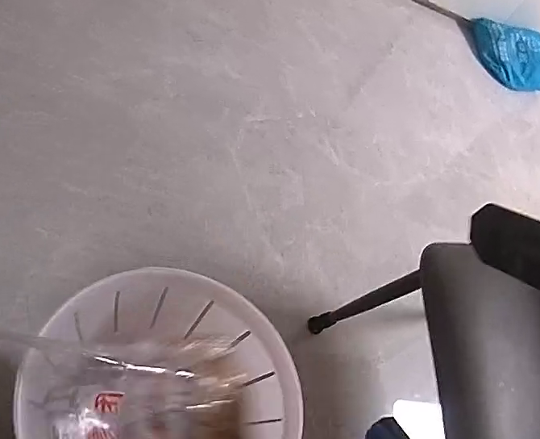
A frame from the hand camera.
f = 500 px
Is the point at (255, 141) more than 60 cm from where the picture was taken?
yes
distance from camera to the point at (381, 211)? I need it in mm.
1292 mm
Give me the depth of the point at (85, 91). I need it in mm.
1128 mm
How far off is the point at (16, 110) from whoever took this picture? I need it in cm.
104.1 cm
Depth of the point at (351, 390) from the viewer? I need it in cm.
103.9 cm
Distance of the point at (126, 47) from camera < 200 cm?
yes
